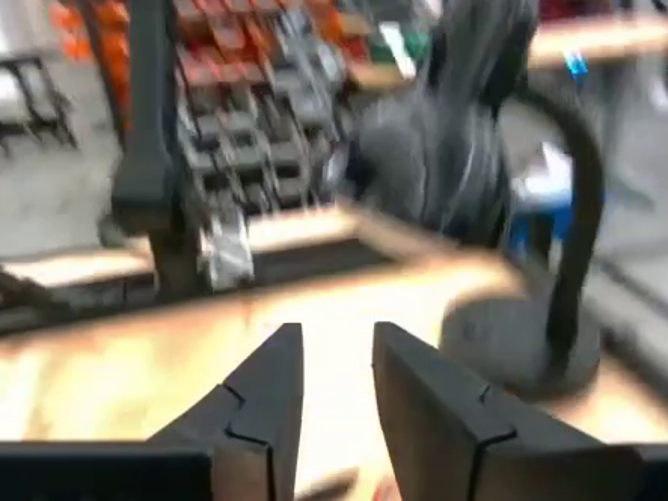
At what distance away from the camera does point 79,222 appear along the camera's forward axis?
269.6 centimetres

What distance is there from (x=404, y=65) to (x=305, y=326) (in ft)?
5.971

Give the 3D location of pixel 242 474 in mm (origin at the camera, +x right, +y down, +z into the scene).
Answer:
(-8, 20, 42)

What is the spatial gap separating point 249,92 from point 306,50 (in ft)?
0.939

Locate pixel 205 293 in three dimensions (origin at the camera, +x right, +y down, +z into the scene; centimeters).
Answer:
(-14.6, 4.9, 54.0)

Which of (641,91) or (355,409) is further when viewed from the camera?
(641,91)

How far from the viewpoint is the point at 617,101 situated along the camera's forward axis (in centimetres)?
261.0

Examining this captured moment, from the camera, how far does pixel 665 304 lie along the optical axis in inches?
72.92

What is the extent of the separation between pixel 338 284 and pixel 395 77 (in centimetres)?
166.9

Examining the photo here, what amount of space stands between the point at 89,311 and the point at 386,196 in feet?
1.275

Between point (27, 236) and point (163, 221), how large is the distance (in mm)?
2646

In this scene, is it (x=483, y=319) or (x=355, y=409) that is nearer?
(x=355, y=409)

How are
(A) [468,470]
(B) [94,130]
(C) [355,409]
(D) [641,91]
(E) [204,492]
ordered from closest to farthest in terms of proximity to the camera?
1. (E) [204,492]
2. (A) [468,470]
3. (C) [355,409]
4. (B) [94,130]
5. (D) [641,91]

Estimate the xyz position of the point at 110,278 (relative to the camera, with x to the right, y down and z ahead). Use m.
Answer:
(-0.269, 0.033, 0.562)

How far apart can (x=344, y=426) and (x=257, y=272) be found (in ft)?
0.750

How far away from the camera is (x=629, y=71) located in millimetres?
2527

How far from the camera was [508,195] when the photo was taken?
11.77 inches

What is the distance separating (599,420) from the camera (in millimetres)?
375

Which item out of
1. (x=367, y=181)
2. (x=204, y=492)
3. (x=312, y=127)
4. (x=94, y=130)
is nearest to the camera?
(x=204, y=492)

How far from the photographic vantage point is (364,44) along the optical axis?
7.333 feet

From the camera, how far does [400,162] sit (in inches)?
11.23

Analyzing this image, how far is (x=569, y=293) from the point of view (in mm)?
400

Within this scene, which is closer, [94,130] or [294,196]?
[294,196]
